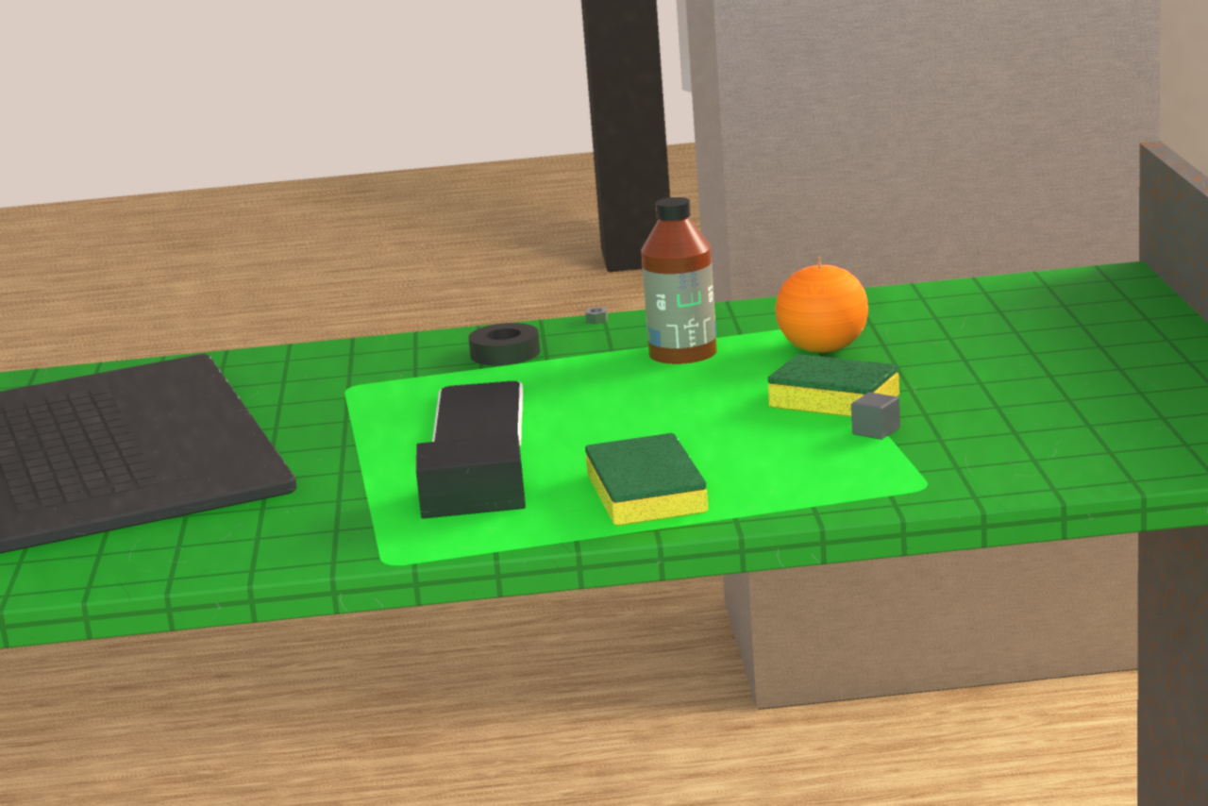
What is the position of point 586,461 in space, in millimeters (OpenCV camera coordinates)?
(-14, 46, 1795)

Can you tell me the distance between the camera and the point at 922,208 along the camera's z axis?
307.9cm

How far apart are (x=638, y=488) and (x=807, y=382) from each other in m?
0.243

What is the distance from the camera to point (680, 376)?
2001 mm

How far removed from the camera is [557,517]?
1727 mm

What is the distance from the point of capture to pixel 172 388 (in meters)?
2.040

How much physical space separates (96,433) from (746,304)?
0.622 m

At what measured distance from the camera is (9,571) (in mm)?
1713

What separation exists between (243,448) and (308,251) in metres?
3.934

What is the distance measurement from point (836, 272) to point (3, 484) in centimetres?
72.7

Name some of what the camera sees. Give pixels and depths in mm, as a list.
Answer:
- cube (875, 415): 1819 mm
- block (469, 476): 1734 mm

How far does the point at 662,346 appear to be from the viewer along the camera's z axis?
203.1 cm

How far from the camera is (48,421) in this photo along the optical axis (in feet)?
6.496

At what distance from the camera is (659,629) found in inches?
141.58

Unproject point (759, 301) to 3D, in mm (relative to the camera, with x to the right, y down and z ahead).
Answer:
(148, -96, 2182)

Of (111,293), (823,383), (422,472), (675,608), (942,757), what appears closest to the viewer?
(422,472)

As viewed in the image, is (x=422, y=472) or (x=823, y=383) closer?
(x=422, y=472)

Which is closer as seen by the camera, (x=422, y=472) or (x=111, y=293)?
(x=422, y=472)
